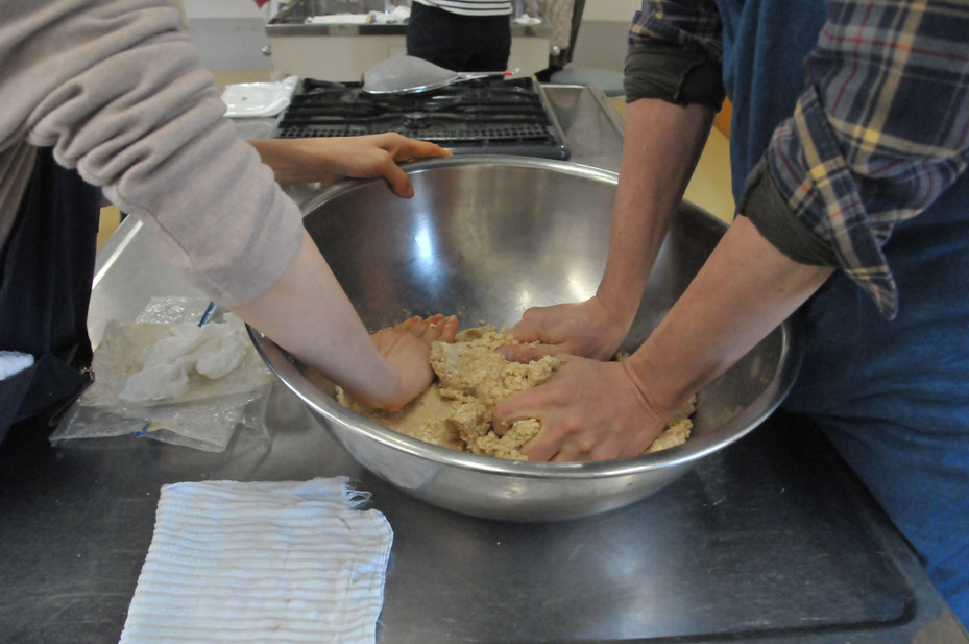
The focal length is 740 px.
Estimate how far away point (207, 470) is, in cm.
69.2
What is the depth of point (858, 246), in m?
0.481
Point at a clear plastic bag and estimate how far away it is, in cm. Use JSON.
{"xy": [175, 414], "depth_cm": 72.2}
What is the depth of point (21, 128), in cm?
45.5
